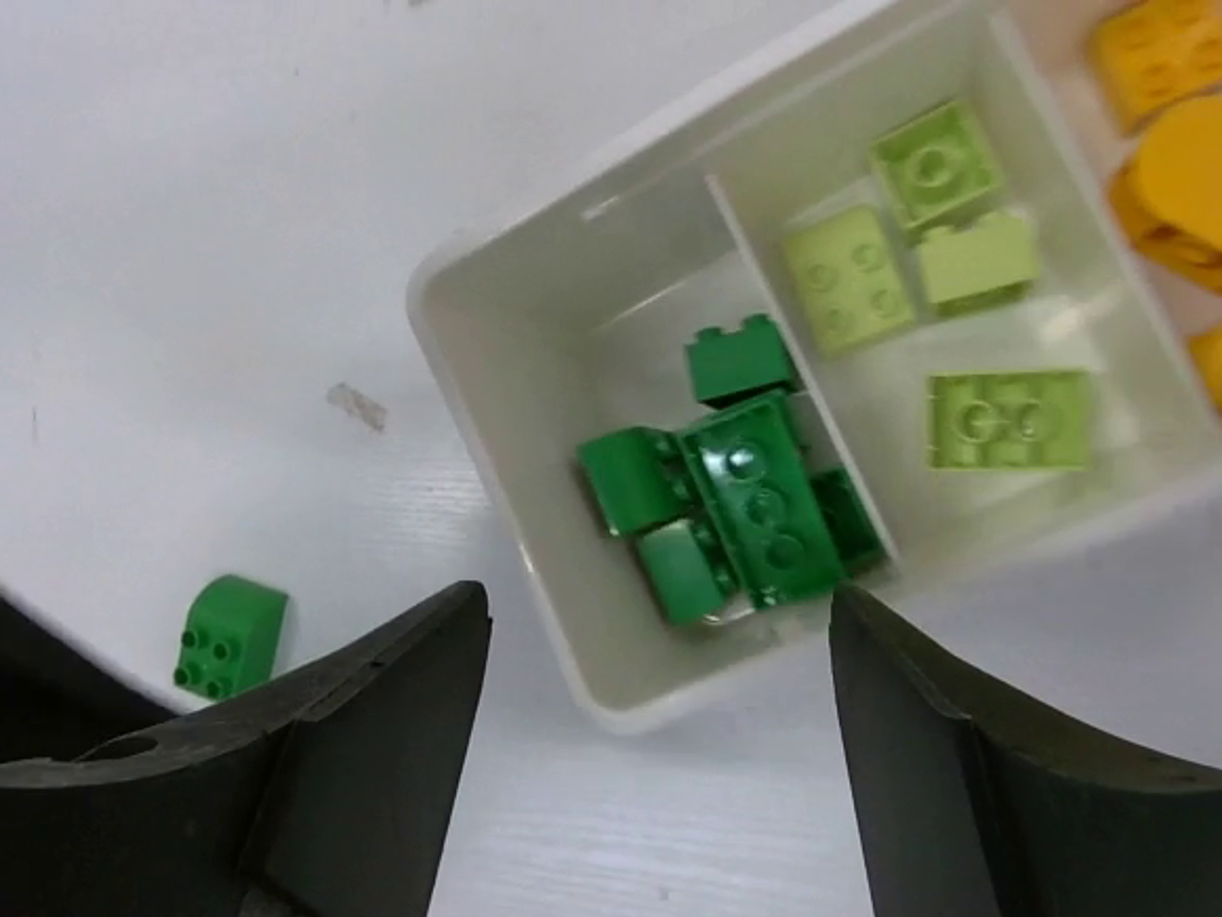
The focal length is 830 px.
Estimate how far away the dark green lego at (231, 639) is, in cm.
32.3
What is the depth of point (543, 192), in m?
0.220
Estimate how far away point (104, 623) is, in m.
0.372
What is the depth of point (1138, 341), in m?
0.225
